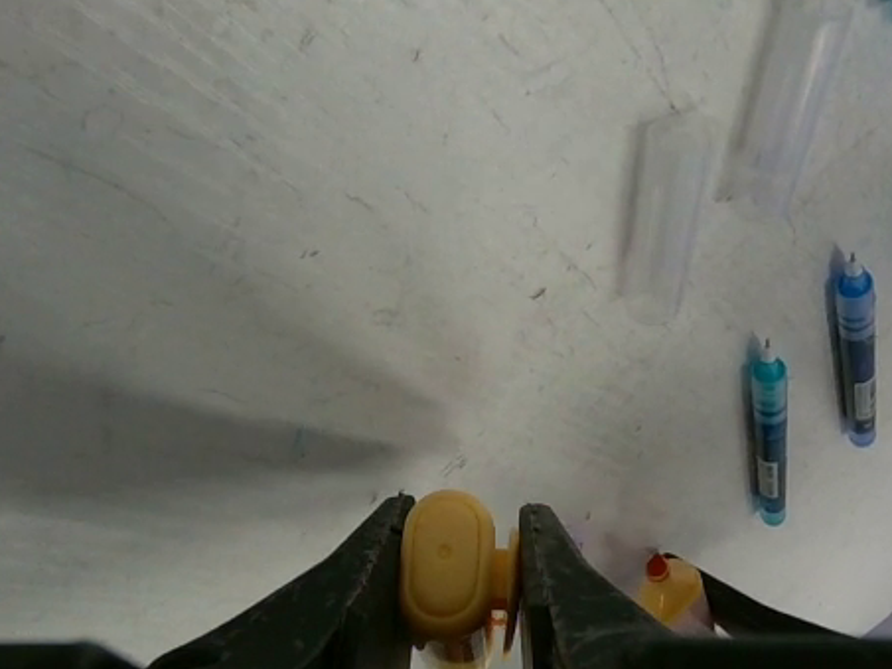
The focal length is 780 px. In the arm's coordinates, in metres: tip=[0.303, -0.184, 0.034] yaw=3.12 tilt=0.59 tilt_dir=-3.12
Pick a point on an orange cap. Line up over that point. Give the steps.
Orange cap: at (452, 575)
Spot straight below the gripper: (415, 450)
Offset right in the image ≈ -0.013 m, after correcting for the viewing angle (in raw pixels, the point is right of the landing spot)
Offset up in the image ≈ 0.018 m, after correcting for the viewing angle (in raw pixels, the point is below the landing spot)
Image right, in the arm's axes = (cos(yaw), sin(yaw)) = (cos(3.12), sin(3.12)) = (-1.000, 0.022)
Image up, in the arm's axes = (-sin(yaw), cos(yaw)) = (-0.022, -1.000)
Move = offset right × image right + offset up × image up = -0.013 × (-1.000, 0.022) + 0.018 × (-0.022, -1.000) = (0.013, -0.018) m
New position = tip + move = (0.303, -0.184) + (0.013, -0.018) = (0.316, -0.202) m
Length of the move = √(0.013² + (-0.018)²) = 0.022 m
Lined up before moving (within 0.02 m)? 0.022 ≥ 0.02, so no
